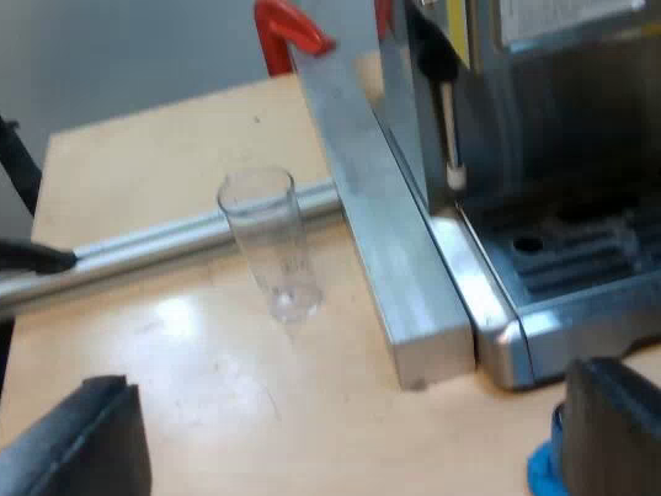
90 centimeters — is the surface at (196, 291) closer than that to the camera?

Yep

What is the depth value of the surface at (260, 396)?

~51.0 centimeters

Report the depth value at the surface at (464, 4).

~32.0 centimeters

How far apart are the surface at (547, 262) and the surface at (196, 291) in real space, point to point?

~27.8 centimeters

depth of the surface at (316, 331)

~54.2 centimeters

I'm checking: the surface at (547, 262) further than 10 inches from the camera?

Yep

